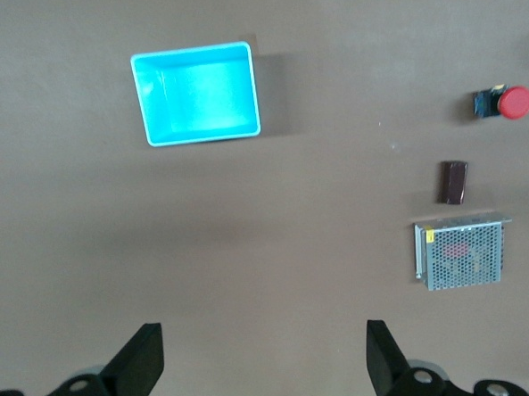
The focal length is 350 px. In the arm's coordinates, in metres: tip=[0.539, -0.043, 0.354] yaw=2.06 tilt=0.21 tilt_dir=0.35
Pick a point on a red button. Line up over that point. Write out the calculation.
Red button: pixel (516, 102)
Spot straight below the gripper: (288, 170)
Gap right in the image ≈ 0.276 m
Gap up in the image ≈ 0.095 m
Image right, in the arm's axes = (cos(yaw), sin(yaw)) = (cos(2.06), sin(2.06)) = (-0.470, 0.883)
Image up, in the arm's axes = (-sin(yaw), cos(yaw)) = (-0.883, -0.470)
Move = gap right × image right + gap up × image up = 0.276 × (-0.470, 0.883) + 0.095 × (-0.883, -0.470) = (-0.214, 0.199) m
Target = tip + move = (0.539, -0.043) + (-0.214, 0.199) = (0.325, 0.156) m
Length of the move = √((-0.214)² + 0.199²) = 0.292 m
Already lined up (within 0.02 m)? 0.292 ≥ 0.02, so no
